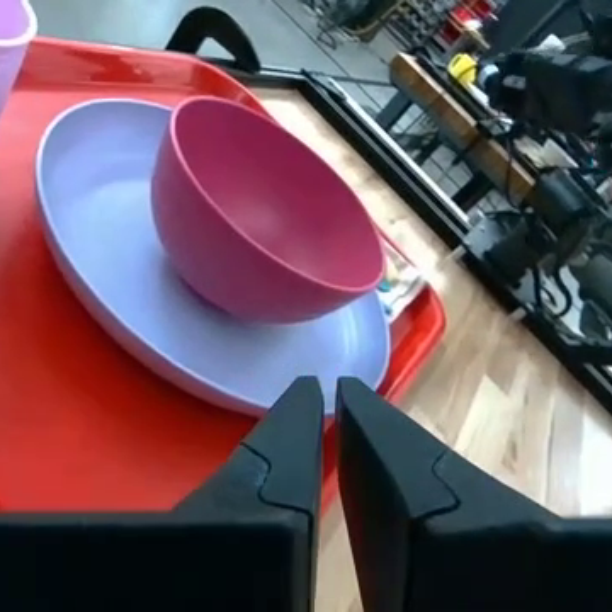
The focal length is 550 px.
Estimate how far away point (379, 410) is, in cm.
8.9
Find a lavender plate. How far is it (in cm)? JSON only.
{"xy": [233, 362], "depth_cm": 30.9}
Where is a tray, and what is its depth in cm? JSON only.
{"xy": [33, 424], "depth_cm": 22.5}
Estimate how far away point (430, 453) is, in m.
0.073
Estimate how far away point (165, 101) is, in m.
0.475
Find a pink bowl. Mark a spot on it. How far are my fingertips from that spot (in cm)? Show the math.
Where the fingertips would meet: pixel (335, 406), depth ~ 11.0 cm
Pink bowl: pixel (264, 221), depth ~ 37.1 cm
Ahead = object depth - fingertip depth = 37.1 - 11.0 = 26.1 cm
Right of the fingertips ~ -2.4 cm
Down from the fingertips ~ -7.8 cm
Total distance = sqrt(ahead**2 + right**2 + down**2) = sqrt(26.1**2 + (-2.4)**2 + (-7.8)**2) = 27.3 cm
